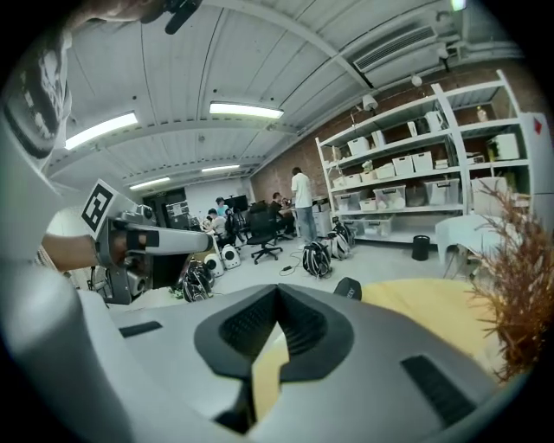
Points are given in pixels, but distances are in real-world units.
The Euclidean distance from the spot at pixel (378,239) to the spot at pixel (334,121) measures 2.43m.
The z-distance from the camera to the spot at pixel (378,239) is 1.60m.
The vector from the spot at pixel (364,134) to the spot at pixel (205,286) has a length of 3.20m.
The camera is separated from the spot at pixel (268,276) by 1.80m.
